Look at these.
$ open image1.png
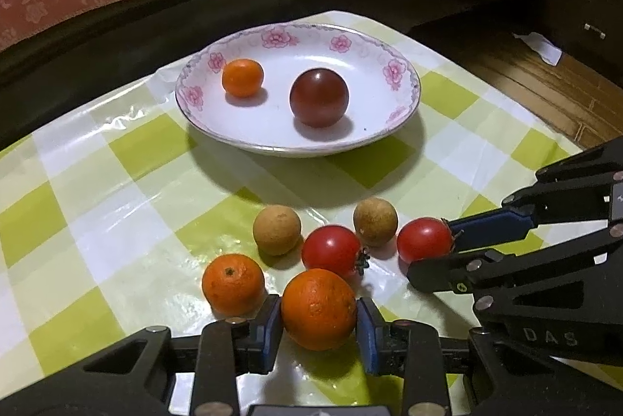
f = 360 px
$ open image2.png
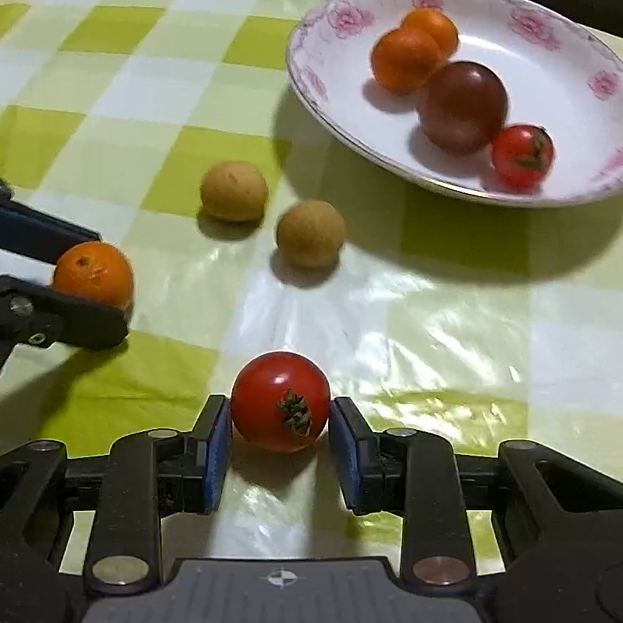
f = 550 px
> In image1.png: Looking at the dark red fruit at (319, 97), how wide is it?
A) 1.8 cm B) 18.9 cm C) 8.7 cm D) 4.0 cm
D
